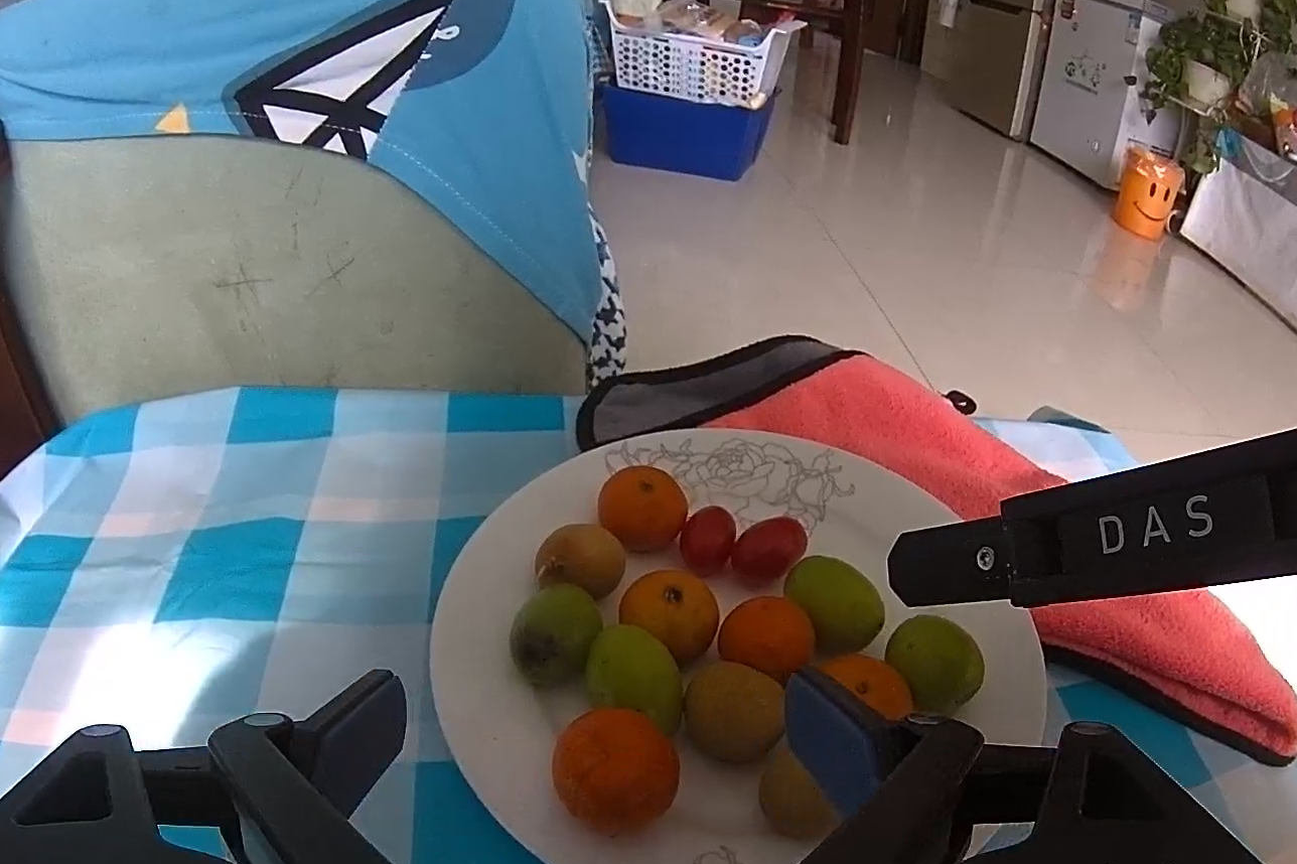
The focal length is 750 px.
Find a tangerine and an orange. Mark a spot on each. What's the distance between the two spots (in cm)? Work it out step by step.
Tangerine: pixel (615, 770), depth ≈ 17.8 cm
Orange: pixel (766, 633), depth ≈ 21.9 cm
Gap in the image plane ≈ 5.3 cm
Depth gap = 21.9 - 17.8 = 4.1 cm
Total distance = √(gap in the image plane² + depth gap²) = √(5.3² + 4.1²) = 6.7 cm
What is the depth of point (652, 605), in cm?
22.5
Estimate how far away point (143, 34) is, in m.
0.237
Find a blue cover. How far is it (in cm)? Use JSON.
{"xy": [408, 38], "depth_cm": 25.8}
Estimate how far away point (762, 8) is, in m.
1.631
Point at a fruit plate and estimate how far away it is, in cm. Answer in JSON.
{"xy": [503, 725], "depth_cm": 21.3}
